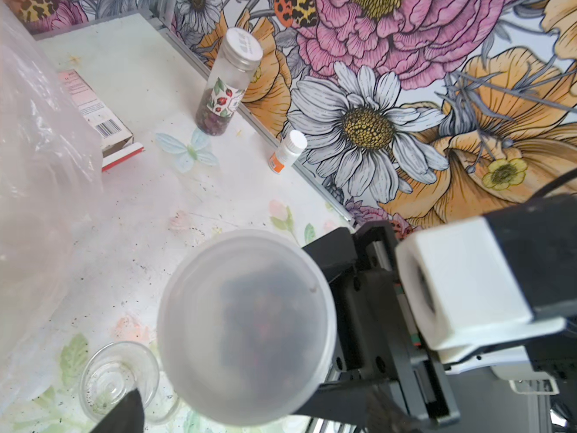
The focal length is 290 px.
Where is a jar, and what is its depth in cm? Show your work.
Location: (237, 64)
Edges: (209, 75), (245, 89)
Size in the image = √((245 − 209)² + (89 − 75)²) = 39 px
Physical size ≈ 6.4 cm
Depth = focal length × physical size / size in the image = 290 × 6.4 / 39 = 47.6 cm
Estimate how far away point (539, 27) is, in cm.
40.2
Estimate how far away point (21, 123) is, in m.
0.166
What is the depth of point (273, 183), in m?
0.606
